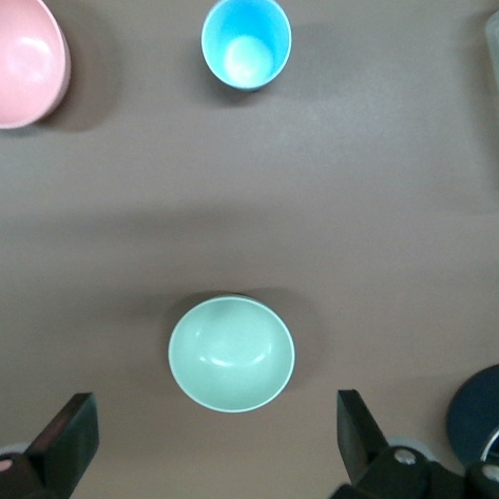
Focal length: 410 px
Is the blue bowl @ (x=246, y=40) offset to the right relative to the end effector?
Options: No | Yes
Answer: Yes
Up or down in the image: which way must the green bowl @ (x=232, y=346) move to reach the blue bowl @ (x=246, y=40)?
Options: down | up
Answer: up
